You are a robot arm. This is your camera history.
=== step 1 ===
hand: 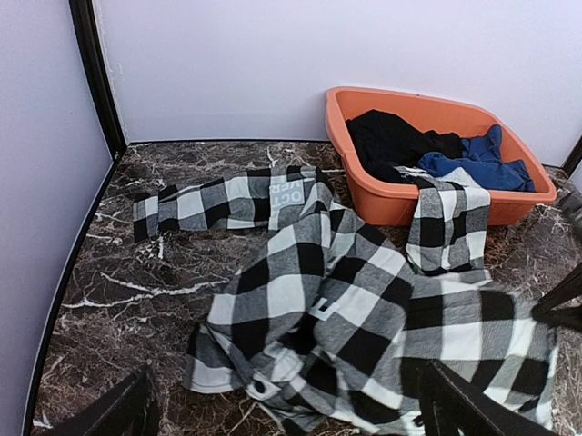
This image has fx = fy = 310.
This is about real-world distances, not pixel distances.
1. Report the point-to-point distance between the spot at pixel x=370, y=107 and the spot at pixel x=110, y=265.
50.4 centimetres
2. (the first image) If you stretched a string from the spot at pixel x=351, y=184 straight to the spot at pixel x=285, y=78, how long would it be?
24.3 centimetres
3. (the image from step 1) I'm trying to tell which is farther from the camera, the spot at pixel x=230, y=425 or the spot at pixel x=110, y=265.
the spot at pixel x=110, y=265
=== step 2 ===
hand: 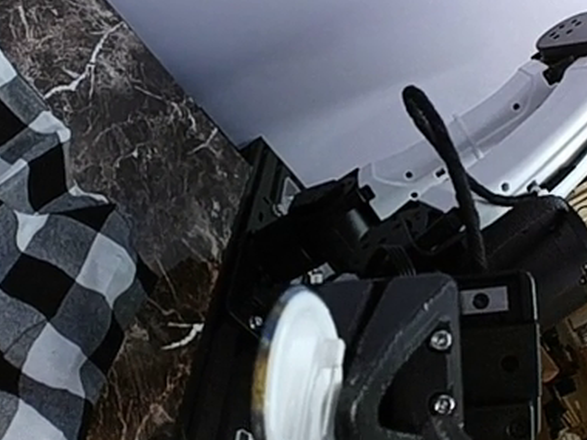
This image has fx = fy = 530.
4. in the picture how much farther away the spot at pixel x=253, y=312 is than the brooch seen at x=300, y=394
39.5 centimetres
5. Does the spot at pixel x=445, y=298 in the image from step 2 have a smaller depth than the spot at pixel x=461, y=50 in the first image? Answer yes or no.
yes
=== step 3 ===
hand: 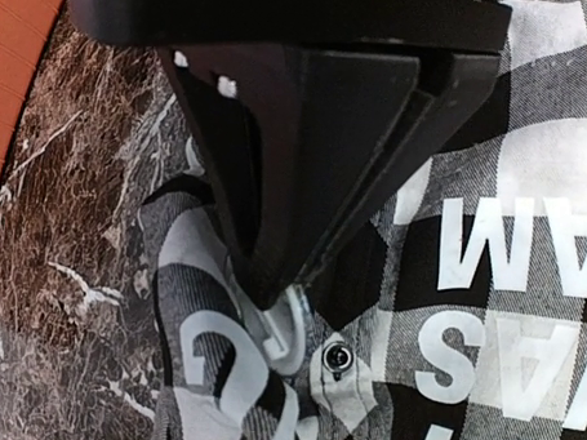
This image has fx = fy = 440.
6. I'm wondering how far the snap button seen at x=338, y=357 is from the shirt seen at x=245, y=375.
8.3 centimetres
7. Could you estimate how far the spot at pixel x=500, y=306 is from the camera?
14.7 centimetres
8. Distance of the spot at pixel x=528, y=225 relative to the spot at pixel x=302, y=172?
11.8 centimetres
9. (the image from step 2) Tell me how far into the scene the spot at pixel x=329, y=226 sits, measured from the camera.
46.6 centimetres
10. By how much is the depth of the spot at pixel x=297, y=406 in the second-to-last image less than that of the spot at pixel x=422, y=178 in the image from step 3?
7.8 centimetres
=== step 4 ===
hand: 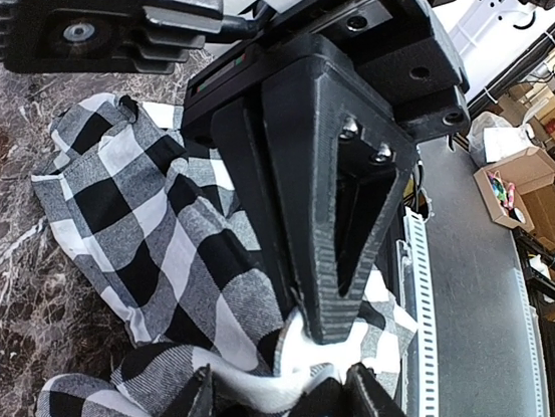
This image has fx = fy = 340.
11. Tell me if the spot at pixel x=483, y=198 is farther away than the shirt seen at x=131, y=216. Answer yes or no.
yes
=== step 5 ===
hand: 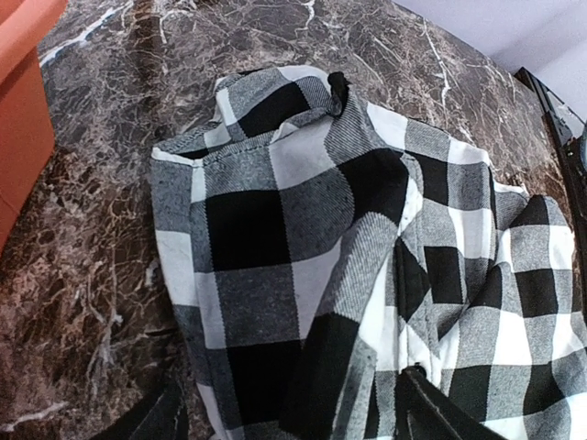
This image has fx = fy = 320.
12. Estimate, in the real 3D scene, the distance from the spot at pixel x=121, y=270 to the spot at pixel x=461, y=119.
31.3 centimetres
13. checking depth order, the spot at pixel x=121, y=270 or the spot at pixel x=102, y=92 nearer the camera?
the spot at pixel x=121, y=270
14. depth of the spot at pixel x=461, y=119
26.9 centimetres
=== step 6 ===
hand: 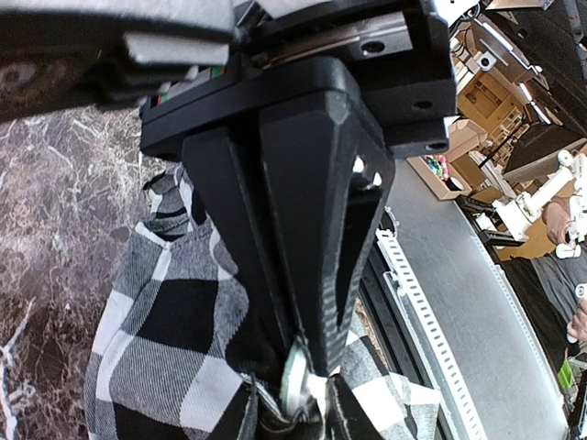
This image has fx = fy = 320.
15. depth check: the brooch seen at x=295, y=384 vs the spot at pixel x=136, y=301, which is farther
the spot at pixel x=136, y=301
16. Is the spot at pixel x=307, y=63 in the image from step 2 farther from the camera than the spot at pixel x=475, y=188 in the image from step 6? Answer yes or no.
no
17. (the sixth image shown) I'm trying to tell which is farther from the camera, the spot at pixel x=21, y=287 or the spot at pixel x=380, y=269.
the spot at pixel x=380, y=269
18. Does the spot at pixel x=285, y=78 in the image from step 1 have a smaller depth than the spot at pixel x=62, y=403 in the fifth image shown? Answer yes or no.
no
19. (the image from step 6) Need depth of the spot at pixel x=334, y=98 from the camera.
6.4 centimetres
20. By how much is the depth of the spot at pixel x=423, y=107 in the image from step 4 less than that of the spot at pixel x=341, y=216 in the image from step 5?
3.5 centimetres
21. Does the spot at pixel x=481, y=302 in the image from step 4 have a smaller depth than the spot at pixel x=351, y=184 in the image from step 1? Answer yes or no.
no
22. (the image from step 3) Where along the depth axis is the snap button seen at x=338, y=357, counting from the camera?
16.8 centimetres
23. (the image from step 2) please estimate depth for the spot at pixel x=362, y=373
11.6 centimetres
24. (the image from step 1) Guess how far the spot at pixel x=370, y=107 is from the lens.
53.5 centimetres
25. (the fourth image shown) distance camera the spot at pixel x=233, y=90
10.7 centimetres
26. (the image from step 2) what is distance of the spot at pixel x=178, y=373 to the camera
38.7 centimetres
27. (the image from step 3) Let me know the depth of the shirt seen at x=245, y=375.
9.3 centimetres
